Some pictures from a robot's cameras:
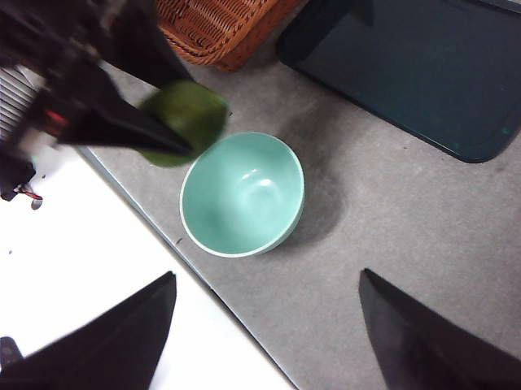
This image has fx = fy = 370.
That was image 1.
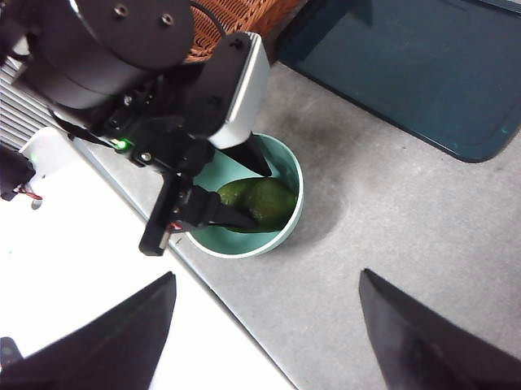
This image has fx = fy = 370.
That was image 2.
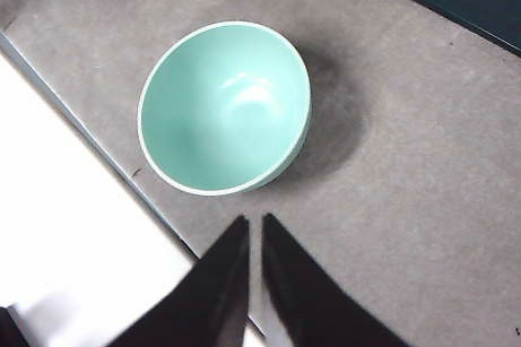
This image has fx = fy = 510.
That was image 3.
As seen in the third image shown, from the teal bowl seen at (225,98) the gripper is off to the right.
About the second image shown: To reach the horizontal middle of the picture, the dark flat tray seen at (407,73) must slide left.
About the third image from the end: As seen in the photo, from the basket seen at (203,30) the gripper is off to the right.
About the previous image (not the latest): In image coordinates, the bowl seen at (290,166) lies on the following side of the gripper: right.
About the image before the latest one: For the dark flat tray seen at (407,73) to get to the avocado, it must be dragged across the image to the left.
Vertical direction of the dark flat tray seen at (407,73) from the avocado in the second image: up
